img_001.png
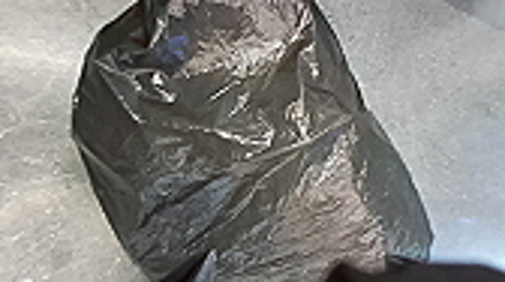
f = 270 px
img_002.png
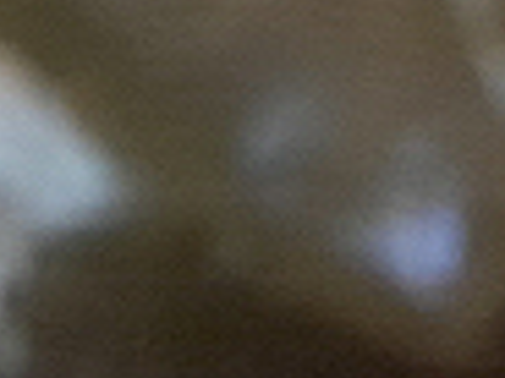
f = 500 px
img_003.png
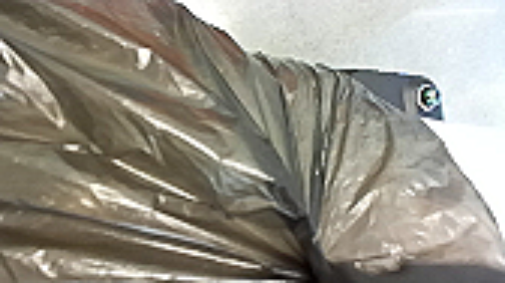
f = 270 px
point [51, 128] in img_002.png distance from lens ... 3 inches
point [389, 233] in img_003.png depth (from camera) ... 5 inches
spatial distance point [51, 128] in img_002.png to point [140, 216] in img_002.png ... 1 inch
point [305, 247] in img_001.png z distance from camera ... 8 inches
